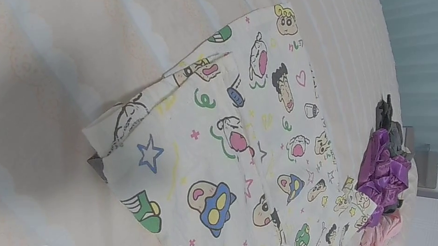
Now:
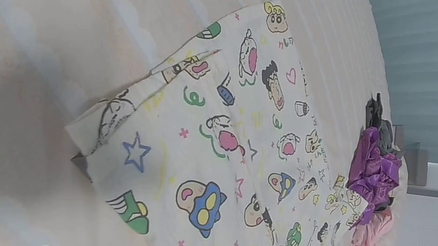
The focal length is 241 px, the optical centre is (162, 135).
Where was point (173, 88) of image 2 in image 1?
[184, 91]
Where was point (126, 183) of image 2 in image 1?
[140, 183]
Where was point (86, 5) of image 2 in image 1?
[100, 11]
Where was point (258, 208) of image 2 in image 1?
[266, 209]
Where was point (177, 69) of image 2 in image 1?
[188, 72]
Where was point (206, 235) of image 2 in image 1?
[216, 234]
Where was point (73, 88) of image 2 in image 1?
[89, 91]
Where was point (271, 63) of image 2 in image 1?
[281, 66]
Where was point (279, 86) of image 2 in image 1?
[289, 88]
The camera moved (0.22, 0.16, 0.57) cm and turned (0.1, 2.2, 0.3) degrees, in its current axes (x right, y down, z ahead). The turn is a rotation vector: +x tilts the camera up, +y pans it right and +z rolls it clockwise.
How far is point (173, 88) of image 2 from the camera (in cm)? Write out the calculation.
Match in image 1: (184, 91)
Lens distortion: small
Without the rotation = (184, 91) rotated by (-0.1, -2.2, -0.3) degrees = (174, 91)
Shift in y = 91 − 88 = 3 px, too small to triangulate
Depth ≈ 18.2 cm
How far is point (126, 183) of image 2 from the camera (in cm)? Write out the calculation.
Match in image 1: (140, 183)
Lens distortion: small
Without the rotation = (140, 183) rotated by (-0.1, -2.2, -0.3) degrees = (131, 184)
Shift in x = 131 − 126 = 5 px, too small to triangulate
Depth ≈ 15.6 cm
